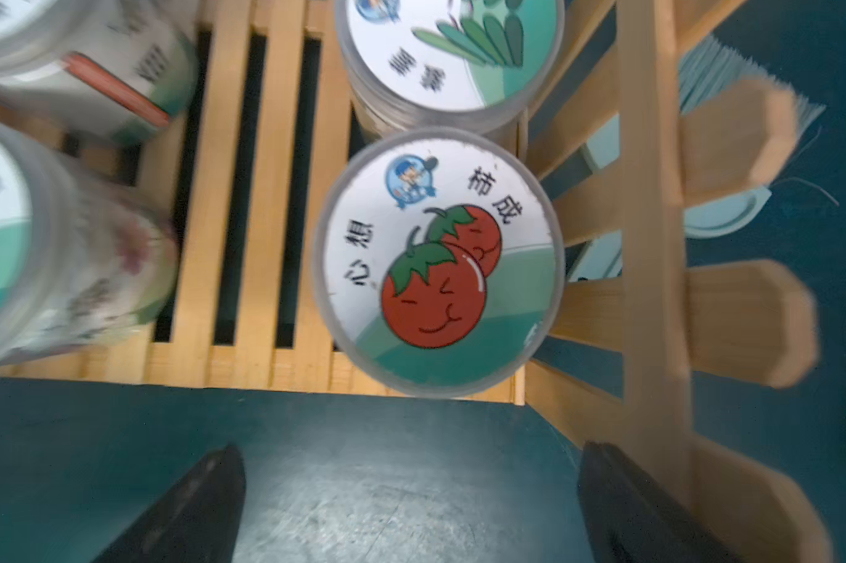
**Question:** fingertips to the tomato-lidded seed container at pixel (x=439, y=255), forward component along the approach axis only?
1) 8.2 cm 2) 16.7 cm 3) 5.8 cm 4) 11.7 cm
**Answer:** 3) 5.8 cm

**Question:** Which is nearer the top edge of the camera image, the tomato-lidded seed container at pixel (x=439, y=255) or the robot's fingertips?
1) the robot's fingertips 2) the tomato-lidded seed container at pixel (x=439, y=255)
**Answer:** 2) the tomato-lidded seed container at pixel (x=439, y=255)

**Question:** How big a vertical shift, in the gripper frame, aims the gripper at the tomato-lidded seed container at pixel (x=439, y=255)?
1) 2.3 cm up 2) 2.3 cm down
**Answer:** 1) 2.3 cm up

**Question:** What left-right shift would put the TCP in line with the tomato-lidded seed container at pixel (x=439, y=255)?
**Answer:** 1.0 cm to the right

